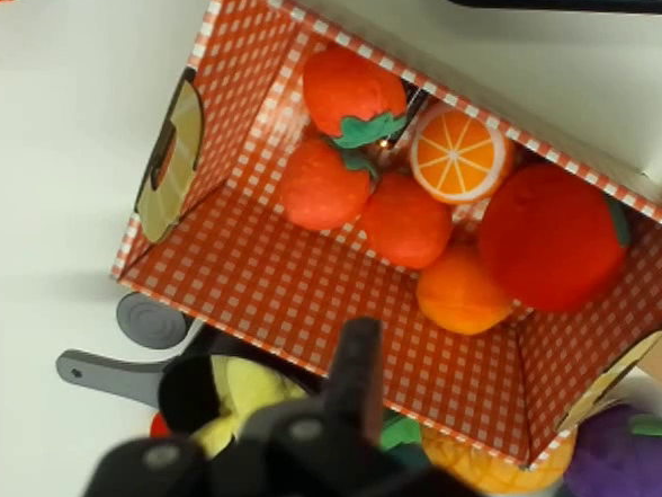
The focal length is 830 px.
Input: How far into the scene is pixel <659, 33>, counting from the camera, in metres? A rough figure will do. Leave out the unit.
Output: 0.42
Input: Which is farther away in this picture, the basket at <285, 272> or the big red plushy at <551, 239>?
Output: basket
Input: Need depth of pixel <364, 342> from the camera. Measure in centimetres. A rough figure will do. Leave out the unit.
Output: 14
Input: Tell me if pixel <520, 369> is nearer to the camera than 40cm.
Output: No.
